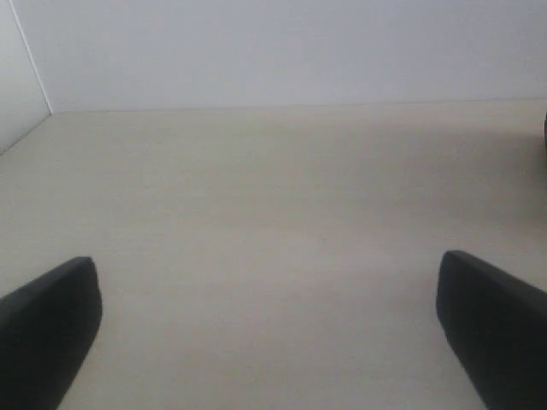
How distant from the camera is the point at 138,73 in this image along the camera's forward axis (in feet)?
2.230

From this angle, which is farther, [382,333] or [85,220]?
[85,220]

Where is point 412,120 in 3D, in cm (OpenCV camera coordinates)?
(20.4, -9.6, 61.5)

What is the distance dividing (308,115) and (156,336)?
42.4 centimetres

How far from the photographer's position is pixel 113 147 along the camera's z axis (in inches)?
23.80

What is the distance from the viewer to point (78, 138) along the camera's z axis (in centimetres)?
63.8

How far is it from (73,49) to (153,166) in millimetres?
273

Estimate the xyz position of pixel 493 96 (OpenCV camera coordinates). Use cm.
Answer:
(34.1, -13.8, 65.3)

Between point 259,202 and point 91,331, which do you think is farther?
point 259,202

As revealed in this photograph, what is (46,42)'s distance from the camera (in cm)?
66.3

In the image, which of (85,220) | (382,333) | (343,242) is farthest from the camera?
(85,220)

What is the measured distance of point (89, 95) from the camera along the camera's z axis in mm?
712

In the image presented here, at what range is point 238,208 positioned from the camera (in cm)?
45.7

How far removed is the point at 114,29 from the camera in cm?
64.0

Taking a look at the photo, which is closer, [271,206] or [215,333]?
[215,333]

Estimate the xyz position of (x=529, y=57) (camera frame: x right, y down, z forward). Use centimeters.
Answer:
(37.3, -18.6, 61.5)

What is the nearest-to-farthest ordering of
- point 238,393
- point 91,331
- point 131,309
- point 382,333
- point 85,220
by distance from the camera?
point 91,331 → point 238,393 → point 382,333 → point 131,309 → point 85,220

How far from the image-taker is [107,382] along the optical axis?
11.66 inches

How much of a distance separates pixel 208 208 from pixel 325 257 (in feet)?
0.480

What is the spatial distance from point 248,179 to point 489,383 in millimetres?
420

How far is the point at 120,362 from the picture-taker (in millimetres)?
308

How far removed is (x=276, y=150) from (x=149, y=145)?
185 mm

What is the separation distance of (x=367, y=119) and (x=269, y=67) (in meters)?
0.172
